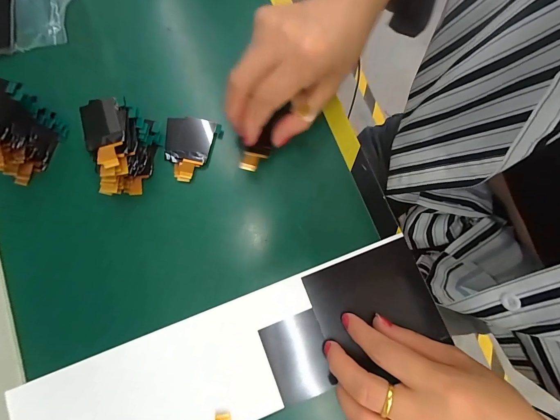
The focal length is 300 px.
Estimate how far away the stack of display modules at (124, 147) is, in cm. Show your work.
Edge pixels: (112, 97), (112, 195)
True span ≈ 7.4 cm
Apparent span = 195 - 97 = 98 px
Distance from the camera = focal length · true span / apparent span = 300 · 7.4 / 98 = 22.7 cm
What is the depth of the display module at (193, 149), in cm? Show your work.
Edge pixels: (189, 116), (189, 182)
True span ≈ 5.5 cm
Apparent span = 182 - 116 = 66 px
Distance from the camera = focal length · true span / apparent span = 300 · 5.5 / 66 = 25.0 cm
